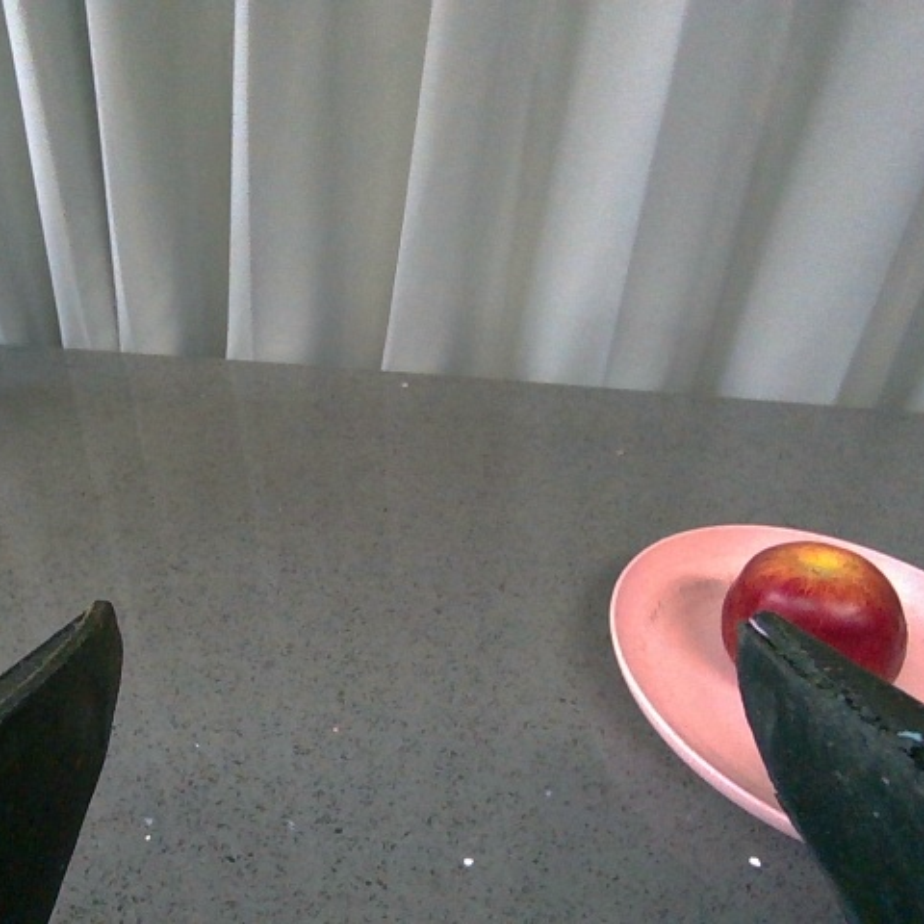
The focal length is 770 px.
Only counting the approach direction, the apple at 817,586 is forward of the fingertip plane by 0.213 m.
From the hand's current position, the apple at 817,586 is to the right.
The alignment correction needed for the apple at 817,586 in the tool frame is 0.216 m right and 0.161 m down.
